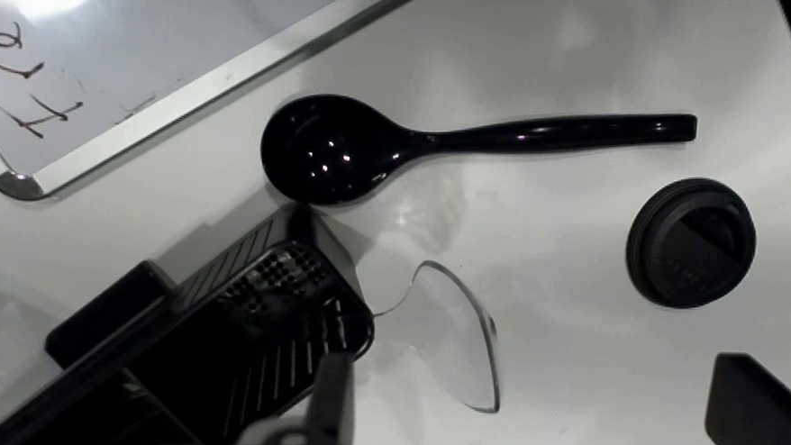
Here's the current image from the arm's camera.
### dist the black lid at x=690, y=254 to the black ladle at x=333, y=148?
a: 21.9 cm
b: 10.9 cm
a: 21.9 cm

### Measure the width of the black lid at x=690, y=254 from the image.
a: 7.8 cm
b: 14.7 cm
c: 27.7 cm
a: 7.8 cm

